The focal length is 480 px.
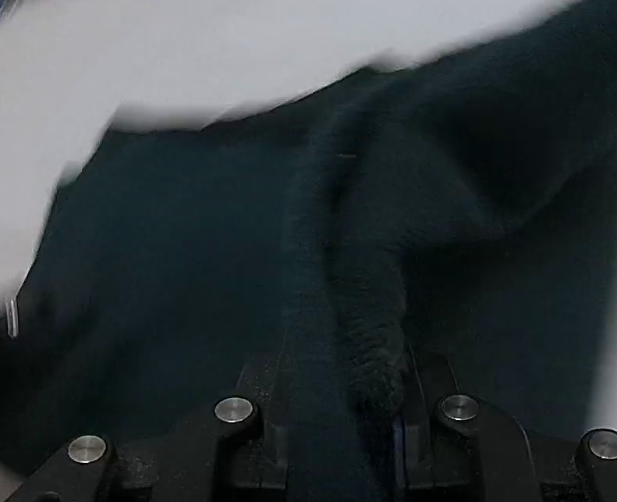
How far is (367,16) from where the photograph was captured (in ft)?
1.211

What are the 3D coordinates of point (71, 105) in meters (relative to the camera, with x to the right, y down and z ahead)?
(-0.256, -0.146, 0.454)

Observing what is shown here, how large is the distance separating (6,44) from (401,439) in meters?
0.865

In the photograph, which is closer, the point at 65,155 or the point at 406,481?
the point at 406,481

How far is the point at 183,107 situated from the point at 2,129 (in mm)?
296

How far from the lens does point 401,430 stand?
8.1 centimetres

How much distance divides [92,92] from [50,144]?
0.071 metres

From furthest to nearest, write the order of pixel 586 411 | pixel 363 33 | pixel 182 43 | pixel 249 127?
pixel 182 43
pixel 363 33
pixel 249 127
pixel 586 411

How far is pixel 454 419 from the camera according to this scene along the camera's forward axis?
8.0cm

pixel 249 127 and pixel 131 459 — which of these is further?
pixel 249 127

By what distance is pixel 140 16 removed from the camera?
501 millimetres

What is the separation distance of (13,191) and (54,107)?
11.2 cm

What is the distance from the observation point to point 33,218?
383 millimetres

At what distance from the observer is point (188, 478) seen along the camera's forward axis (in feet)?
0.223

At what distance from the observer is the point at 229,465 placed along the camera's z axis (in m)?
0.077

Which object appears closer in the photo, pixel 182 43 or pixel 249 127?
pixel 249 127

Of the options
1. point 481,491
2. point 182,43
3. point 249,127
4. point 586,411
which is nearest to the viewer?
point 481,491

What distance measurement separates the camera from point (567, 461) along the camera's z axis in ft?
0.227

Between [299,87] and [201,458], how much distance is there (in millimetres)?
318

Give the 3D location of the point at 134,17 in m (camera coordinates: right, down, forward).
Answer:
(-0.215, -0.273, 0.506)

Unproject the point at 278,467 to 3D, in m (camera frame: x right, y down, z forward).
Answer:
(-0.006, 0.037, 0.076)

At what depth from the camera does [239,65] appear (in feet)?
1.270

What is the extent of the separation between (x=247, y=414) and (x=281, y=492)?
0.017 metres
